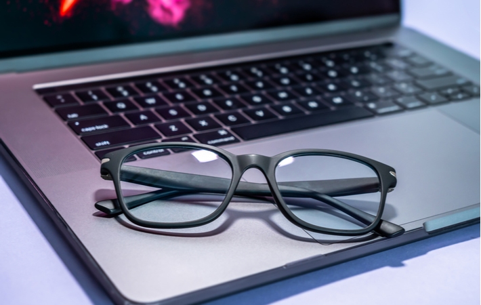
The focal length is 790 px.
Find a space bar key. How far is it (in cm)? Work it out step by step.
Location: (300, 122)
Edge pixels: (234, 131), (369, 111)
Span in the image = sqrt((369 - 234)**2 + (131 - 111)**2) = 136 px
True span ~ 8.1 cm
Distance = focal length * true span / span in the image = 790 * 8.1 / 136 = 47.1 cm
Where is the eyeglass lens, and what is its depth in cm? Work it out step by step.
Location: (329, 191)
Edge pixels: (275, 175), (379, 205)
Span in the image = sqrt((379 - 275)**2 + (205 - 175)**2) = 108 px
True span ~ 5.4 cm
Distance = focal length * true span / span in the image = 790 * 5.4 / 108 = 39.5 cm
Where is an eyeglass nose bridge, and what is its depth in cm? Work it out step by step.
Location: (254, 163)
Edge pixels: (237, 160), (269, 164)
Span in the image = sqrt((269 - 237)**2 + (164 - 160)**2) = 32 px
True span ~ 1.6 cm
Distance = focal length * true span / span in the image = 790 * 1.6 / 32 = 39.5 cm
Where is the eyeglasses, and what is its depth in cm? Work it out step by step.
Location: (220, 175)
Edge pixels: (101, 175), (385, 194)
Span in the image = sqrt((385 - 101)**2 + (194 - 175)**2) = 285 px
True span ~ 13.9 cm
Distance = focal length * true span / span in the image = 790 * 13.9 / 285 = 38.5 cm
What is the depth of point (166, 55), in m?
0.543
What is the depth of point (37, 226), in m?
0.387
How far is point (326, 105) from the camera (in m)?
0.494
